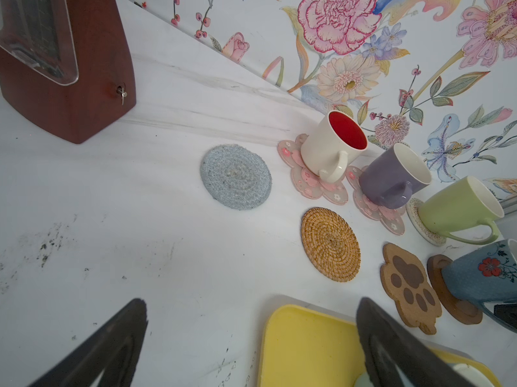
> fingertips—the grey woven coaster located at 236,178 distance?
The gap from the gripper tips to the grey woven coaster located at 236,178 is around 226mm.
> How distant is the blue cup from the gripper fingertips?
The gap between the jaw tips and the blue cup is about 428mm.
